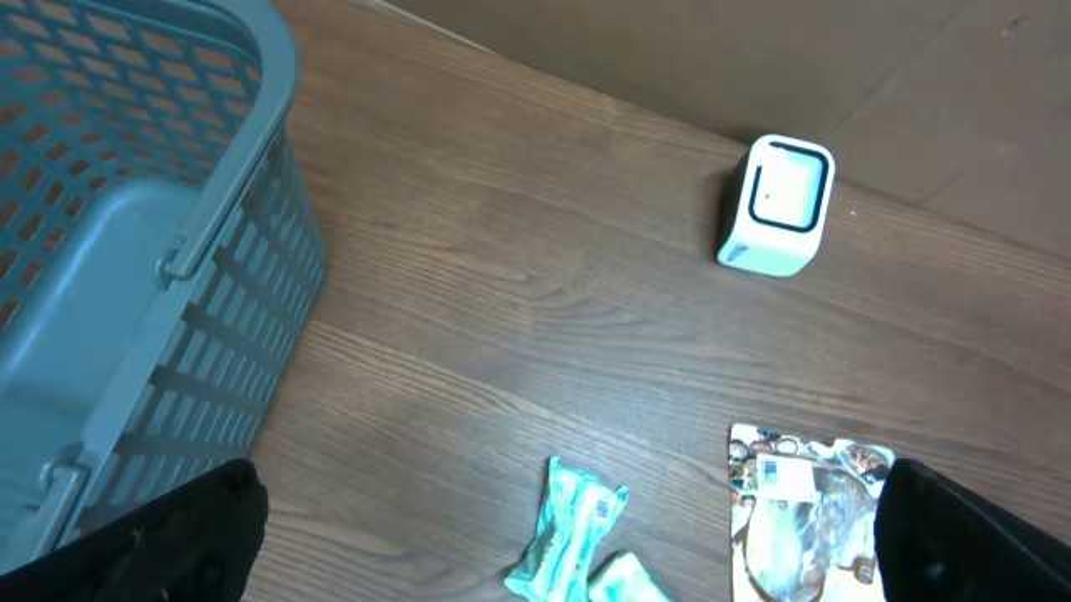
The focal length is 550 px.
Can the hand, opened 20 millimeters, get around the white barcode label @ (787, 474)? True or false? False
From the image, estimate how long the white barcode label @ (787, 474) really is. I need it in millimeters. About 58 millimeters.
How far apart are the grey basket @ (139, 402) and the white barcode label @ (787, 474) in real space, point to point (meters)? Roughly 0.53 meters in a straight line.
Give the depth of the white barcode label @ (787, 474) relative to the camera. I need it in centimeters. Depth: 53 centimeters.
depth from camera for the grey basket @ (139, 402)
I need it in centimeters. Depth: 25 centimeters.
